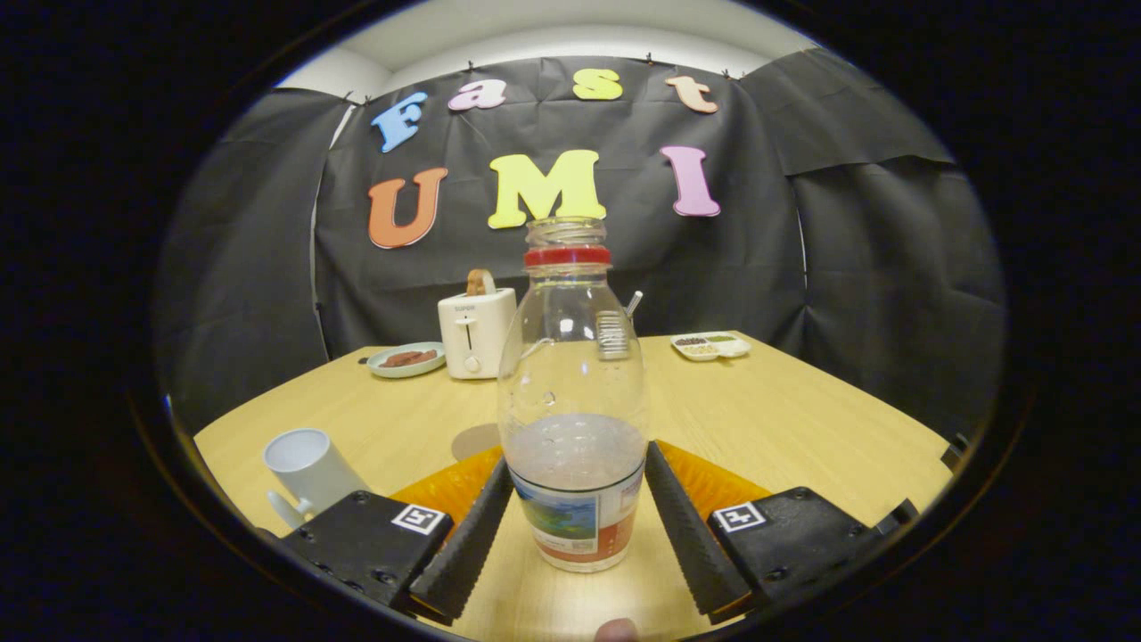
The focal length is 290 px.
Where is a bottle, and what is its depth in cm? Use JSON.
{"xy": [572, 393], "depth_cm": 10.3}
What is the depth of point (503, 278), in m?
0.793
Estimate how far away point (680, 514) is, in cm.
8.4
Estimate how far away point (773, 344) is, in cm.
81.6
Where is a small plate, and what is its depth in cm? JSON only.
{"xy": [406, 371], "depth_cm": 50.1}
